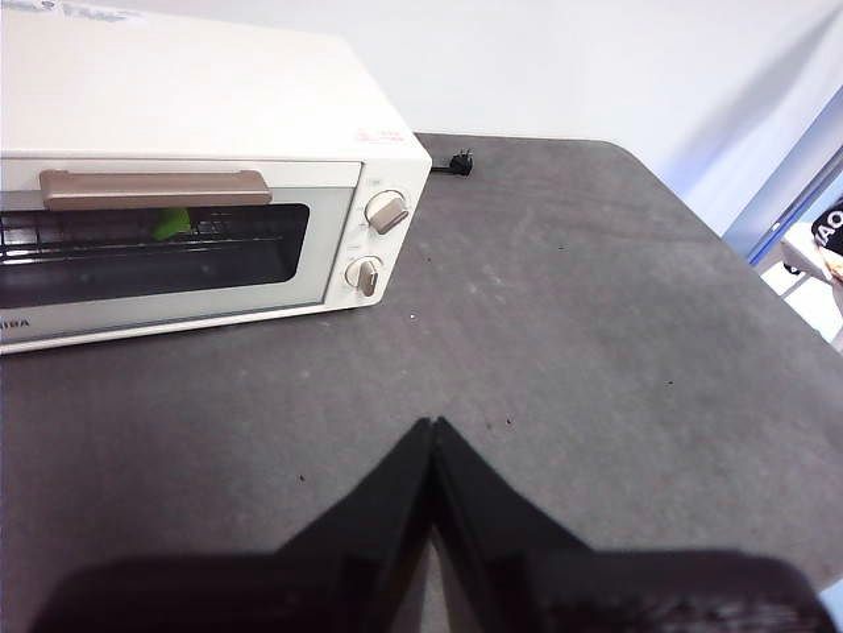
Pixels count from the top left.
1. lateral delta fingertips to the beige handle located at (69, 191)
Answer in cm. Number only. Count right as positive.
-21.4
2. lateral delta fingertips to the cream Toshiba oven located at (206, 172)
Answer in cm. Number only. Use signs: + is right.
-15.4
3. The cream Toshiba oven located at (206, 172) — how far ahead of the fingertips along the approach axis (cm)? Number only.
31.0
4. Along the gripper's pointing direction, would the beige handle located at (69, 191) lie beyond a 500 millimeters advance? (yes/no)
no
